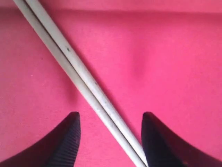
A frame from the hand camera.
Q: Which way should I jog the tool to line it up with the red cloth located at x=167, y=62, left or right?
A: Right
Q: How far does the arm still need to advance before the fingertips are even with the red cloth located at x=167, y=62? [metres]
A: 0.025 m
